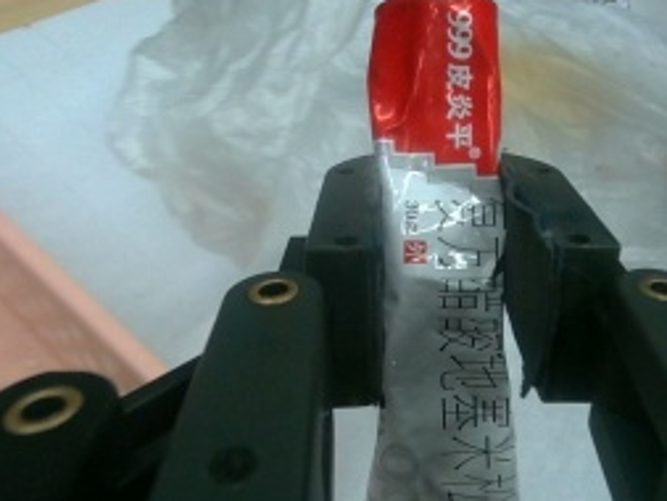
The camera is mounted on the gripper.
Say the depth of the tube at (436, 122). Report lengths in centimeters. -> 8.8 cm
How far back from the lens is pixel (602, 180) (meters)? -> 0.302 m
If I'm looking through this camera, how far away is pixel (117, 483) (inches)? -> 2.6 in
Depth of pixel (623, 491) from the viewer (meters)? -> 0.072 m
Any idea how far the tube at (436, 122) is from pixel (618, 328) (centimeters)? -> 4.0 cm
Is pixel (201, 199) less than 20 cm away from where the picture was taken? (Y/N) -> N
